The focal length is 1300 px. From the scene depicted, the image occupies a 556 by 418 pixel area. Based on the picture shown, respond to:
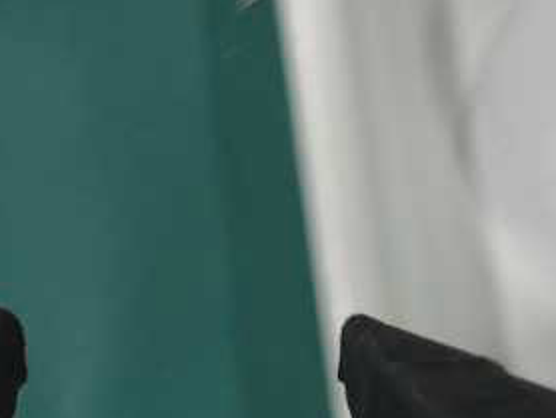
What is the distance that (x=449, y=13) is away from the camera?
276mm

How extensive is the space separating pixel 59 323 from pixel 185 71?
0.191 feet

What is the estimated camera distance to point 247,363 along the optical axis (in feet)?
0.82

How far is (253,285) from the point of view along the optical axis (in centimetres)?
25.5

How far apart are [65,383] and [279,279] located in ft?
0.15

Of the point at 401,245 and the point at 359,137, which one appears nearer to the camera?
the point at 359,137

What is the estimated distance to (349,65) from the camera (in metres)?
0.22

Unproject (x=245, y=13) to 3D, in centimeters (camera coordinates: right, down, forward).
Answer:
(-0.7, -4.0, 27.3)

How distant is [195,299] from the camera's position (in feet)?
0.83

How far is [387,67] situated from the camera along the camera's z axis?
0.27 metres

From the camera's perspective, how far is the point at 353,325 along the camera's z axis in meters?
0.15

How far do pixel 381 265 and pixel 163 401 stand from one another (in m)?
0.06

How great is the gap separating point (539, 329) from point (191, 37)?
0.09m

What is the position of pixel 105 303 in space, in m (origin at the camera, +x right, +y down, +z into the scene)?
(-0.034, 0.018, 0.251)

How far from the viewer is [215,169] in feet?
0.86

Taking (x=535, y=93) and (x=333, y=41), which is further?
(x=535, y=93)

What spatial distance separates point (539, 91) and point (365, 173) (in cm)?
6.4

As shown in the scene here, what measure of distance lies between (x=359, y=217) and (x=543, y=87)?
6.9 cm

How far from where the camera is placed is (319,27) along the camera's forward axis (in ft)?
0.73

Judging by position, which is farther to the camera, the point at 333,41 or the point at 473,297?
the point at 473,297

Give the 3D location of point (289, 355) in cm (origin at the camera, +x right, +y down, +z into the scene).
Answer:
(0.2, 2.8, 25.1)
